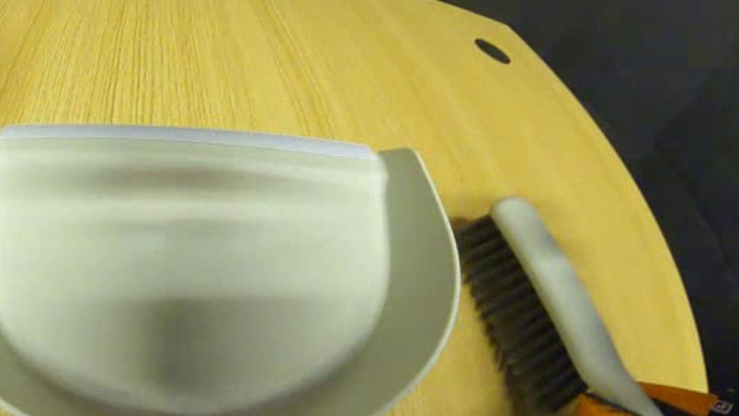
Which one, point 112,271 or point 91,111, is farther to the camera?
point 91,111

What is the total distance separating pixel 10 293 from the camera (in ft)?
0.43

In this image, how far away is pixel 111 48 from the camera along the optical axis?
0.882 feet

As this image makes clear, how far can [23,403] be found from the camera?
93 mm

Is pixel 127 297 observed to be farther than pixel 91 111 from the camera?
No

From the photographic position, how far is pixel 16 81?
217mm

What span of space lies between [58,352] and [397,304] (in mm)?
139

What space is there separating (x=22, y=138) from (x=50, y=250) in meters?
0.06

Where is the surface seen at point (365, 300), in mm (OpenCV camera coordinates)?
(-1, 45, 196)

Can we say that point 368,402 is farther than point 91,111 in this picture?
No

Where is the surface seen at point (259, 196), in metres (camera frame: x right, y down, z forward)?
(-0.048, -0.006, 0.195)

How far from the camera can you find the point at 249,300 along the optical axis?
17.6 cm

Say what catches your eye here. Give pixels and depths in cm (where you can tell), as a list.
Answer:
- worktop [188, 33]
- dustpan [188, 276]: 17.0 cm

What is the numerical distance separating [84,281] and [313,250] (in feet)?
0.33

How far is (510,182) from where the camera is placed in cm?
35.6

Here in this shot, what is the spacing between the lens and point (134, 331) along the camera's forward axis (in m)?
0.15

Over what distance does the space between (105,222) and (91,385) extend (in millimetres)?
78

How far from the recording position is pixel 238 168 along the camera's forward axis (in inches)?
7.45
